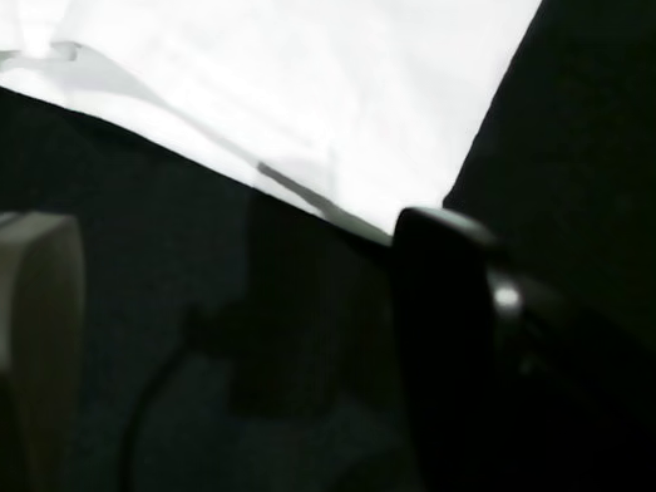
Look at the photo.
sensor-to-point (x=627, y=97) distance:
20.4 centimetres
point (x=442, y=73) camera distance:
20.1 centimetres
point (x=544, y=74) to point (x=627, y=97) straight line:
2.3 centimetres
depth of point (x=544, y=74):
20.3 centimetres
